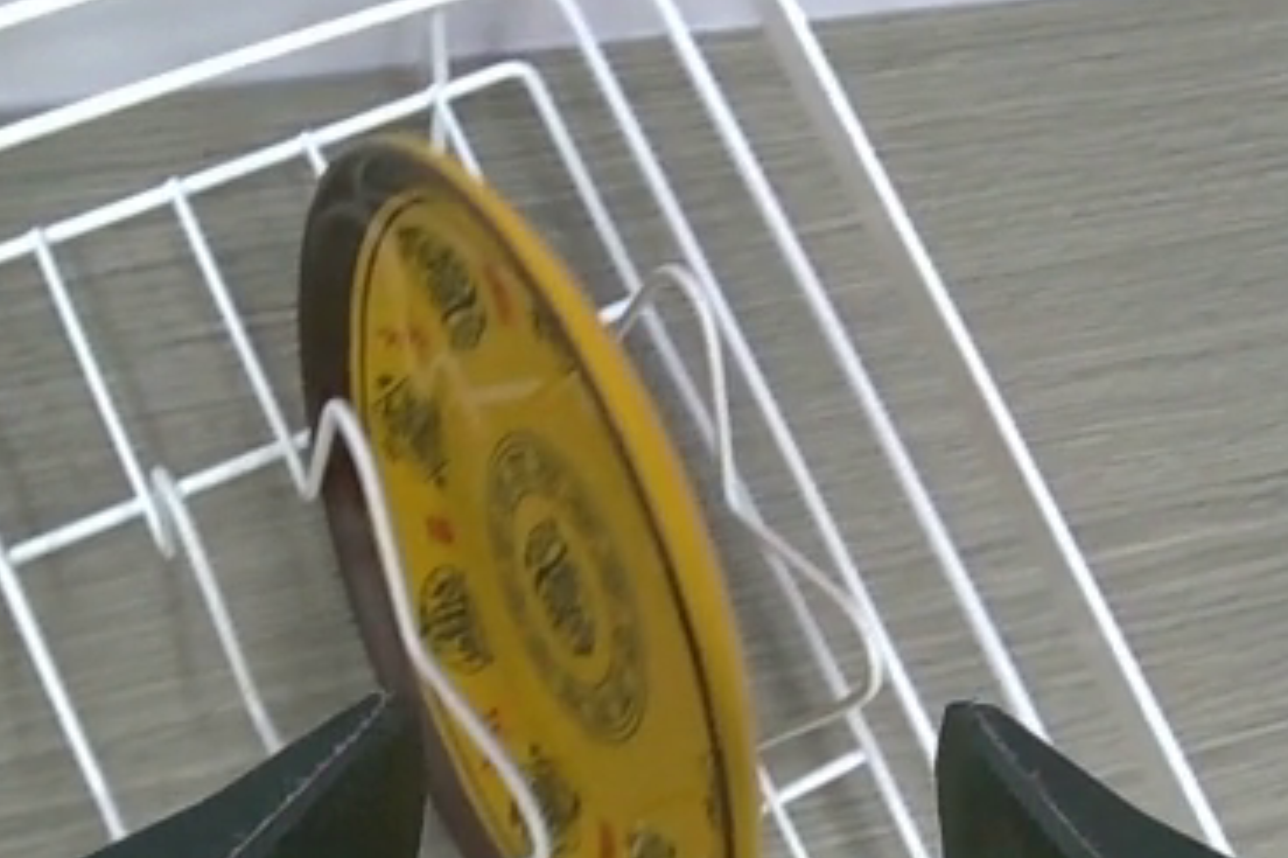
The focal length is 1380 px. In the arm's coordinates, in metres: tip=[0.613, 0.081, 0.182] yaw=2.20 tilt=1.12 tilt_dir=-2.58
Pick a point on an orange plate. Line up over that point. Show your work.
Orange plate: at (565, 576)
Going straight down, the gripper lands at: (603, 797)
Error right in the picture: about -0.009 m
Error up in the picture: about 0.036 m
Picture right, in the arm's axes = (cos(yaw), sin(yaw)) = (cos(2.20), sin(2.20)) = (-0.589, 0.808)
Picture up, in the arm's axes = (-sin(yaw), cos(yaw)) = (-0.808, -0.589)
Move = error right * picture right + error up * picture up = -0.009 * (-0.589, 0.808) + 0.036 * (-0.808, -0.589) = (-0.024, -0.028) m
Goal = tip + move = (0.613, 0.081) + (-0.024, -0.028) = (0.589, 0.053) m
Length of the move = sqrt((-0.024)^2 + (-0.028)^2) = 0.037 m
Already lined up (within 0.02 m)? 0.037 >= 0.02, so no
